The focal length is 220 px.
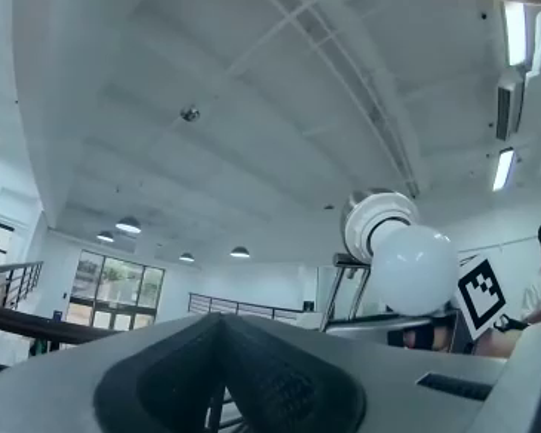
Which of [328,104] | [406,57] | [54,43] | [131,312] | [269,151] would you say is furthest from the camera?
[131,312]

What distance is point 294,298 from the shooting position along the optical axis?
6.214 metres

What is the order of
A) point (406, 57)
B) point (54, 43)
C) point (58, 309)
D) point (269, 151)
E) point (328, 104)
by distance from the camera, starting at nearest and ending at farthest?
1. point (54, 43)
2. point (406, 57)
3. point (328, 104)
4. point (269, 151)
5. point (58, 309)

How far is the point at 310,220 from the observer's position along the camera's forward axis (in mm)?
6171

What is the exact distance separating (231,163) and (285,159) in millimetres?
1046

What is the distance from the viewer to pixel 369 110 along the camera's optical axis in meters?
2.770

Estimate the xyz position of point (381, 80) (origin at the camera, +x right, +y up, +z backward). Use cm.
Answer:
(128.6, 145.6, -220.3)

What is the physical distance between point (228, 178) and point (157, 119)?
205.1 cm

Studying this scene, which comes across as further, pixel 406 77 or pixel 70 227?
pixel 70 227

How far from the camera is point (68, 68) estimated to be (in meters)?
1.019

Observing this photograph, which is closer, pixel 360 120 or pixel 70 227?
pixel 360 120

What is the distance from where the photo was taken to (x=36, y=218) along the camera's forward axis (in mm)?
3100

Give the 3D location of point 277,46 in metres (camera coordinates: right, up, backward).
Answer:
(0.157, 1.835, -2.098)

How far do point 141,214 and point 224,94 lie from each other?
5377 millimetres

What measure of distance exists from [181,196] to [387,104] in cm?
494.8

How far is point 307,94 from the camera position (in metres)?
2.738

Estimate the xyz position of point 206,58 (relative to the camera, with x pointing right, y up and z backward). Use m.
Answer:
(-0.669, 1.849, -2.181)

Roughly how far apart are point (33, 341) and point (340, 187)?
9563 millimetres

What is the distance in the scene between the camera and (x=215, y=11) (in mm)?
1666

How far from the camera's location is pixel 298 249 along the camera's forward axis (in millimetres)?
6122

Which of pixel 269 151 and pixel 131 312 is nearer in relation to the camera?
pixel 269 151

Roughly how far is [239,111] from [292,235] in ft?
13.093

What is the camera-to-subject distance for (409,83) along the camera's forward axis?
2.355 meters
